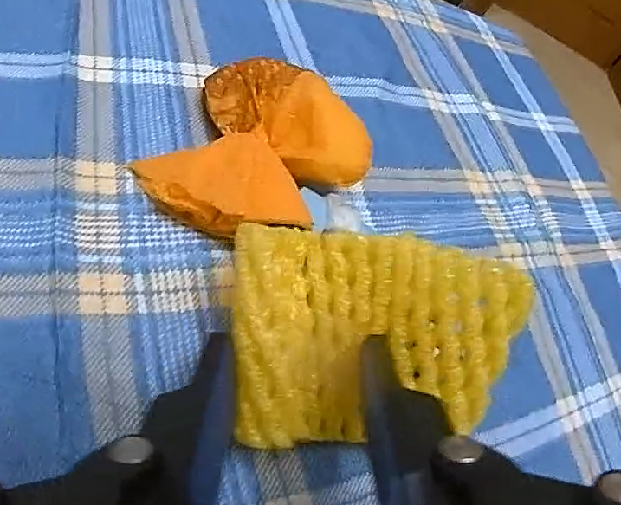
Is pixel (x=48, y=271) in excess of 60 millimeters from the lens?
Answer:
yep
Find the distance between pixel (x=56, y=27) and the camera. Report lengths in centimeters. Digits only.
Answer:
16.9
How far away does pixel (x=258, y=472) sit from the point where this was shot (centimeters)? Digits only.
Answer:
12.7
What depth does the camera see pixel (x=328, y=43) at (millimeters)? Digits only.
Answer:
229
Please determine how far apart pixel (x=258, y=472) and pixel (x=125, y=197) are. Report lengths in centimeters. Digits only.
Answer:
8.6
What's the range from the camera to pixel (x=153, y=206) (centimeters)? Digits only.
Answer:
15.2
